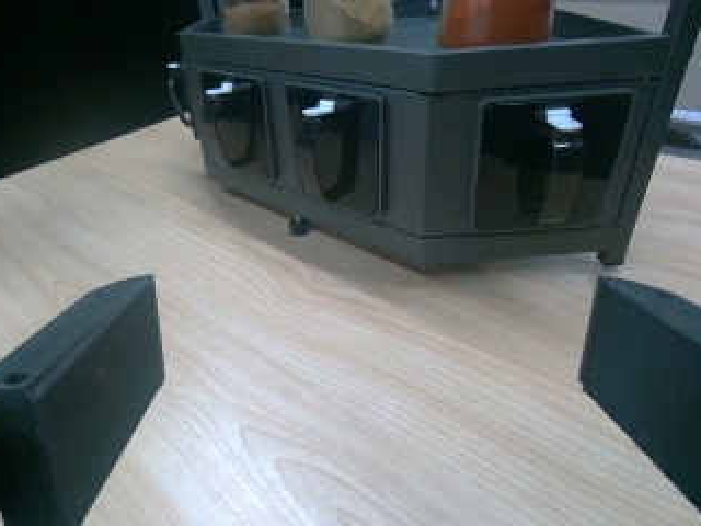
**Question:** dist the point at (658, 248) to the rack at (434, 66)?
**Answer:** About 0.231 m.

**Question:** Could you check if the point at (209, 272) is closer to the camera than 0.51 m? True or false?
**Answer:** True.

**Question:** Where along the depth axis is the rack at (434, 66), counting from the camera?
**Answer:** About 0.259 m.

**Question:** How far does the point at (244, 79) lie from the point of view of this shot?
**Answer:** About 0.364 m.

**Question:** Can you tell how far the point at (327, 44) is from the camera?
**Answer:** About 0.302 m.

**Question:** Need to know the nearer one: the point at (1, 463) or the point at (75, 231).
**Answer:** The point at (1, 463).

